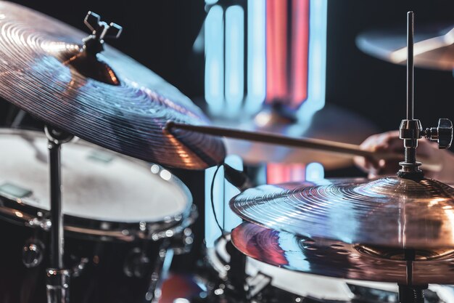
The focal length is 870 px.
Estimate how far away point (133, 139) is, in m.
1.087
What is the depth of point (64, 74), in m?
1.102
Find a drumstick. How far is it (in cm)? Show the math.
Location: (296, 143)
Edge pixels: (167, 123), (439, 165)
Size in pixels = sqrt((439 - 167)**2 + (165 - 123)**2) = 275 px
Real size ~ 40.3 cm
Depth = focal length * real size / size in pixels = 870 * 40.3 / 275 = 127.5 cm
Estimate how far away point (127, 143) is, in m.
1.073
